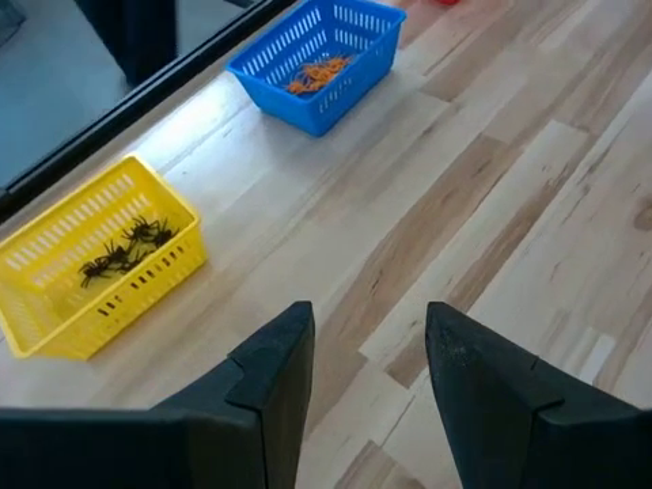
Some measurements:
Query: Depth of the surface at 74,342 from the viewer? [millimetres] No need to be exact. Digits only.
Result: 320
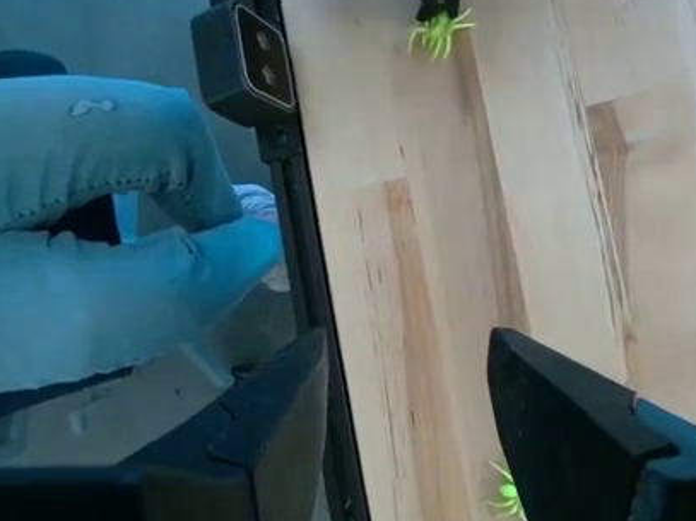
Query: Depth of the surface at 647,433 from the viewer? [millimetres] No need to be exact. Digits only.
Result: 65
